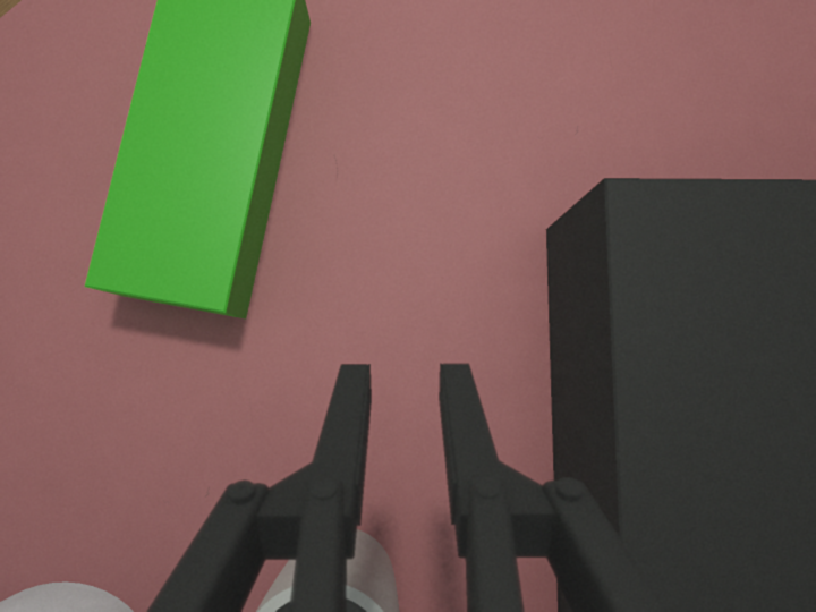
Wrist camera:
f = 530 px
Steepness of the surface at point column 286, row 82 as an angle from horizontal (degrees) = 90 degrees
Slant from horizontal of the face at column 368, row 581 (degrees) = 89 degrees
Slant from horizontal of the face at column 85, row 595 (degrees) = 87 degrees
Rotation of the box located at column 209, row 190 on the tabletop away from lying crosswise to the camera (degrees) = 80 degrees
